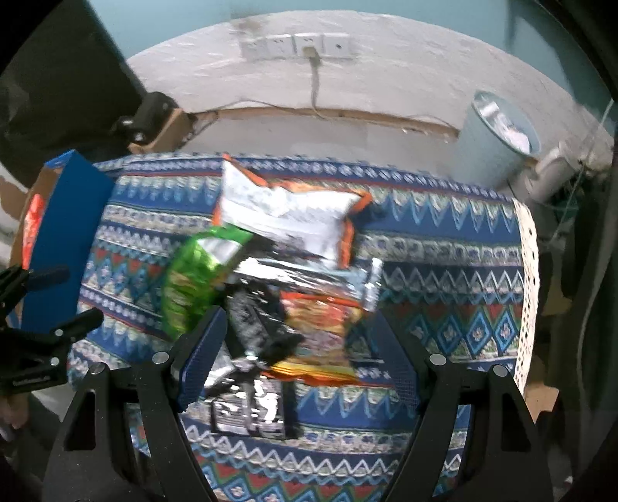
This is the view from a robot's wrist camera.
So which is further, the orange packet at pixel column 320, row 328 or the silver packet at pixel column 309, row 274? Answer in a sentence.
Of the orange packet at pixel column 320, row 328 and the silver packet at pixel column 309, row 274, the one farther from the camera is the silver packet.
distance from the silver packet at pixel column 309, row 274 to the orange packet at pixel column 320, row 328? Answer in a sentence.
Taking depth into account, the silver packet at pixel column 309, row 274 and the orange packet at pixel column 320, row 328 are 5.6 centimeters apart.
please estimate depth for pixel column 148, row 85
Answer in a sentence.
The estimated depth of pixel column 148, row 85 from the camera is 66.1 centimeters.
Does pixel column 461, row 264 lie beyond 10 centimeters of the camera? True or false?
True.
Can you tell how far pixel column 430, row 296 is from the camera? Answer in a sentence.
The depth of pixel column 430, row 296 is 21.0 centimeters.
